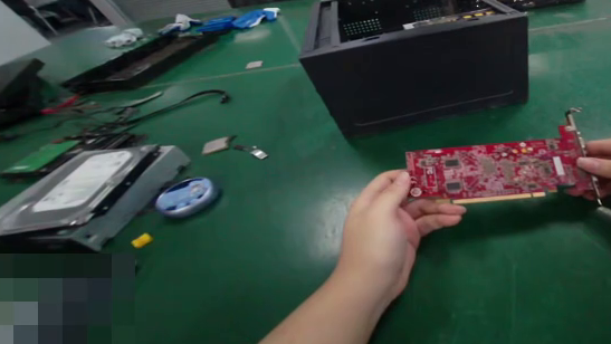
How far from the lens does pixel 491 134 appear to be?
1.382ft

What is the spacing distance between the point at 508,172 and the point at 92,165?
1.699ft

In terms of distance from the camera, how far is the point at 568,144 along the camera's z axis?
0.911 feet

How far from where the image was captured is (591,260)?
0.867ft

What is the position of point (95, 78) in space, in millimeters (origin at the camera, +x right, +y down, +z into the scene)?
(-499, -320, 1058)

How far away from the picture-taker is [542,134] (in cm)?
37.8

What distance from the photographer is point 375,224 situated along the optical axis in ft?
0.955

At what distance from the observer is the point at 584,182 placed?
0.273m

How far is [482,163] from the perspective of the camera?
30.8 centimetres

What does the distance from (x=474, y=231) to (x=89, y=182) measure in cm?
44.4

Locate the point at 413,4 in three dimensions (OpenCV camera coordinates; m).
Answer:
(0.194, -0.440, 0.613)

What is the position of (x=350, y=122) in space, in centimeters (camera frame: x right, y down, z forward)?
(5.4, -8.4, 47.4)

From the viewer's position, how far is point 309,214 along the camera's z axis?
1.440 ft

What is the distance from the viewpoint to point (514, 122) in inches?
16.35
